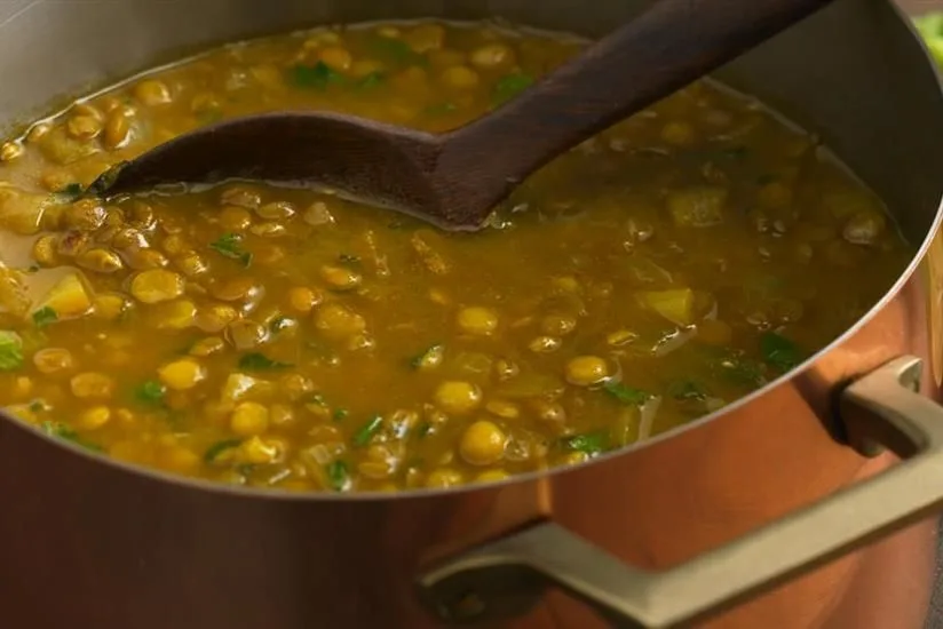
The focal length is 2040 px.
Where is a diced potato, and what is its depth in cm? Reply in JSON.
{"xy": [697, 206], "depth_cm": 46.0}
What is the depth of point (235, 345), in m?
0.43
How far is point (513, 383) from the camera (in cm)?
41.6
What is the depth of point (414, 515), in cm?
33.3
